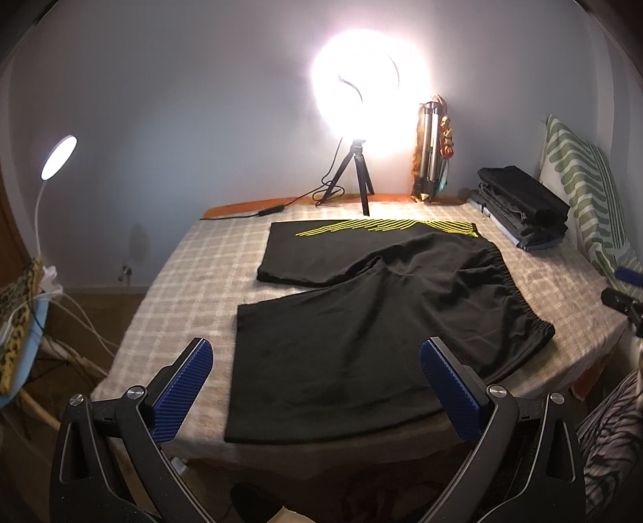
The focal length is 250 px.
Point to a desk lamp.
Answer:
[58, 159]

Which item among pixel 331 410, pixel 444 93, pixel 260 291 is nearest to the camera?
pixel 331 410

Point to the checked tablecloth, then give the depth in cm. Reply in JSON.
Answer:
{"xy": [209, 258], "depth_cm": 47.5}

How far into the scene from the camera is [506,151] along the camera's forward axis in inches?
23.54

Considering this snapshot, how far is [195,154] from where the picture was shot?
0.611 metres

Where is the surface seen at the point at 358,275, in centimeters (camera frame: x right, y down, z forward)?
(6.4, 1.3, 37.2)

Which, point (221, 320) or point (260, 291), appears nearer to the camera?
point (221, 320)

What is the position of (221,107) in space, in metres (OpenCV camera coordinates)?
(-0.257, -0.432, 0.536)

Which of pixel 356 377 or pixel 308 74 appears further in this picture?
pixel 308 74

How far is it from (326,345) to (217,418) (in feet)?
0.512

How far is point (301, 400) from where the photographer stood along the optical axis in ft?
0.774

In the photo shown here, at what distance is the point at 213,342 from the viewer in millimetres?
307

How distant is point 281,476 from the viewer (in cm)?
17.2

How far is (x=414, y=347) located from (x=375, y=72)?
64.7 centimetres

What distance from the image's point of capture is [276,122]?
0.576 meters

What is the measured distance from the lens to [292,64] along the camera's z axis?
0.478 metres

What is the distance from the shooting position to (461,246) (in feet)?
1.400

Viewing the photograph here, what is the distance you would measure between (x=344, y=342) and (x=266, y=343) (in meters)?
0.097

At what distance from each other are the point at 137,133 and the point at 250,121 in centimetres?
38.4
